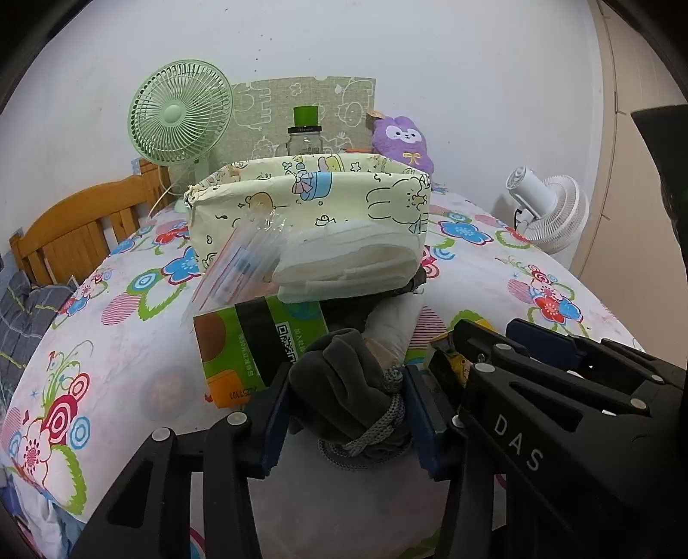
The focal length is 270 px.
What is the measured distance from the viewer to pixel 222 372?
12.4cm

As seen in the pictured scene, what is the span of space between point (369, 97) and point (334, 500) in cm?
75.1

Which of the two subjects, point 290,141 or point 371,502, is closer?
point 371,502

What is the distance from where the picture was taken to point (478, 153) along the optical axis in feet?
2.146

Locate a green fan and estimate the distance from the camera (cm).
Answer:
(181, 112), 29.9 cm

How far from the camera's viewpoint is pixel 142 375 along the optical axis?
0.480 feet

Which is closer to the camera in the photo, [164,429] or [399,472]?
[164,429]

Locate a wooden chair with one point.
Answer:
[78, 228]

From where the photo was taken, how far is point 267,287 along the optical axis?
6.33 inches

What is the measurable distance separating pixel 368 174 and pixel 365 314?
0.102m

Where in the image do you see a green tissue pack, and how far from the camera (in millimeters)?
[258, 344], 131 millimeters

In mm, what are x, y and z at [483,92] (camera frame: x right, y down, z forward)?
(411, -625, 527)

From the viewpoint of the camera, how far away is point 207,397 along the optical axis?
0.461 ft

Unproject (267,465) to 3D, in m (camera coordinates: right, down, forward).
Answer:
(-0.022, 0.046, 0.061)

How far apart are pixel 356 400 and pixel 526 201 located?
31.39 inches

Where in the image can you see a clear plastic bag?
(245, 267)

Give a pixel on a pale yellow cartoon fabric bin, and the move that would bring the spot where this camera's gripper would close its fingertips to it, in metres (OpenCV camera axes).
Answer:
(310, 202), offset (-0.026, -0.106, 0.052)

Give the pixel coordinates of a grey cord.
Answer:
(382,428)

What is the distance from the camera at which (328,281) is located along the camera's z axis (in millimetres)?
122

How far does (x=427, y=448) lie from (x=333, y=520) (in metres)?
0.067

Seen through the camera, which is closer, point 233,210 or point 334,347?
point 334,347

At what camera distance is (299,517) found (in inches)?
3.49

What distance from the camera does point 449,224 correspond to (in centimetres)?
36.6
